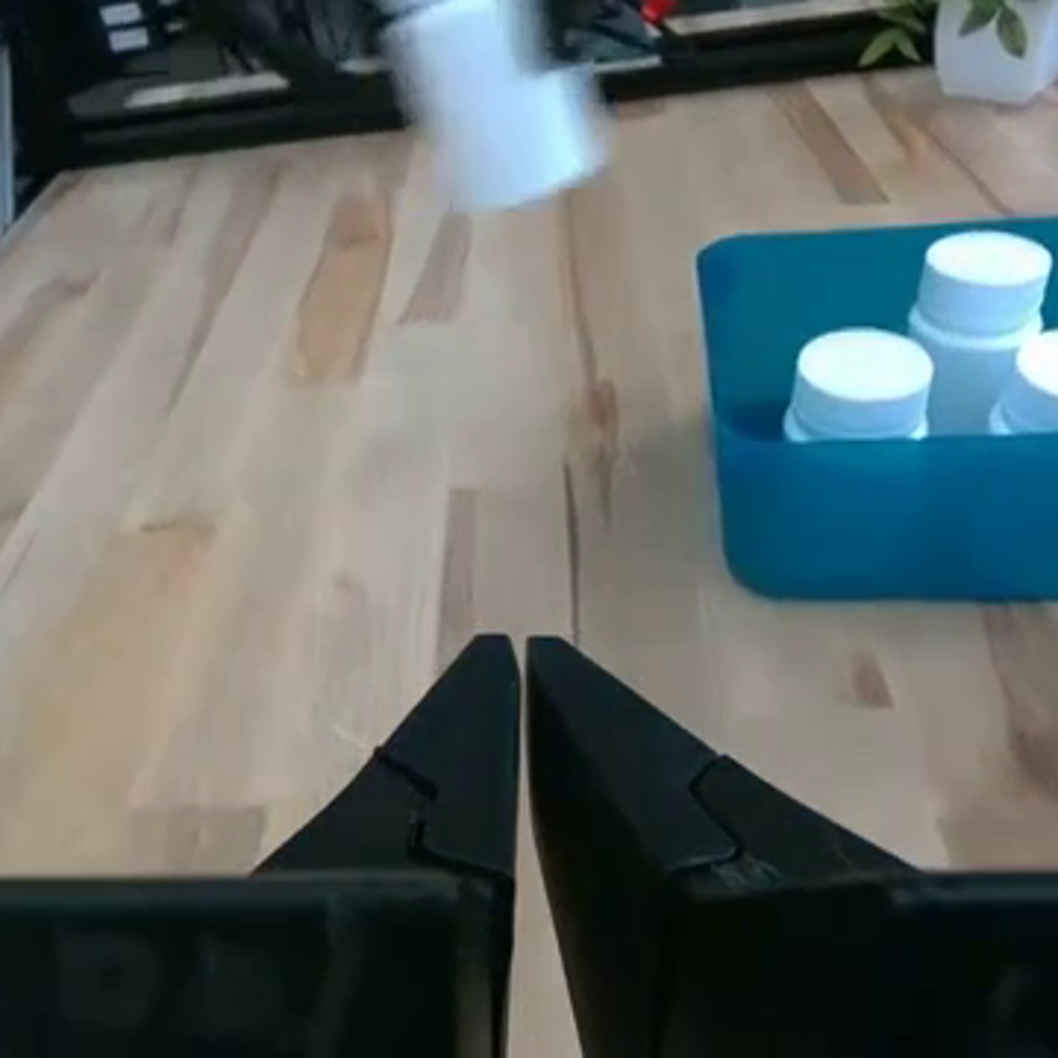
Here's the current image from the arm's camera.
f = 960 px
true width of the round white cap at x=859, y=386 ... 0.035 m
